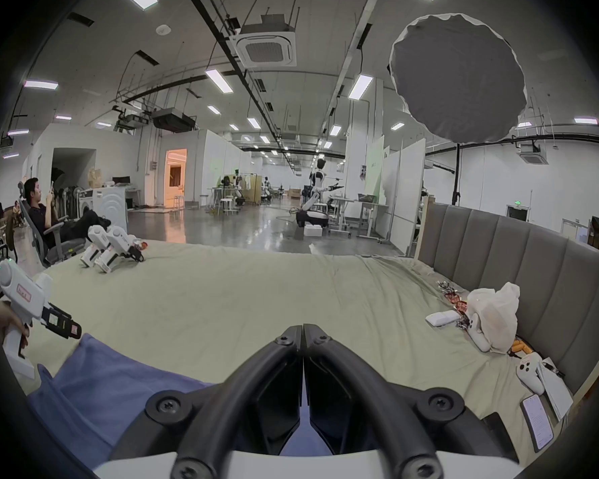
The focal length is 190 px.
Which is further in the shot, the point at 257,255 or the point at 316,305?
the point at 257,255

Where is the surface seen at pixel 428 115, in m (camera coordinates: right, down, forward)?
(0.746, -0.737, 0.795)

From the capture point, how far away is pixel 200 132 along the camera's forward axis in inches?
224.03

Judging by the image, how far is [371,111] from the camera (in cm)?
496.3

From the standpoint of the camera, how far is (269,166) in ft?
22.997

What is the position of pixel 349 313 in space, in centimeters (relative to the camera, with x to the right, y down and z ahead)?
(14.0, 20.7, 49.8)

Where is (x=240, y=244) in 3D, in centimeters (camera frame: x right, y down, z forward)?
(-88.5, 7.8, 277.6)

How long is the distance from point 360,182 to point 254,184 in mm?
3776

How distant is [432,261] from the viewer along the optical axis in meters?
0.840

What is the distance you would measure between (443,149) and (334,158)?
4.853 metres

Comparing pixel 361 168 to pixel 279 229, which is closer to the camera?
pixel 279 229

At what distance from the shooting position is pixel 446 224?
0.749 m

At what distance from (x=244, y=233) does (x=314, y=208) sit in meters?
1.851

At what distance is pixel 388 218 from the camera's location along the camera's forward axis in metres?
3.329

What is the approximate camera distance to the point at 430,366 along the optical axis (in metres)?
0.288

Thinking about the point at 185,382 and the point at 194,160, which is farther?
the point at 194,160

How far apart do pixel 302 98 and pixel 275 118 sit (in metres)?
1.551

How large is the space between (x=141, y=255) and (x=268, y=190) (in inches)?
260.44

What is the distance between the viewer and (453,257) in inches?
26.93

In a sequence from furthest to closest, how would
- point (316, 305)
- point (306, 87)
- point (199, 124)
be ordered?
point (199, 124), point (306, 87), point (316, 305)

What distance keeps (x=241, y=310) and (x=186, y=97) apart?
7.873 meters

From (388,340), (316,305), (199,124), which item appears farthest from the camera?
(199,124)

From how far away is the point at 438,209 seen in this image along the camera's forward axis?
816mm
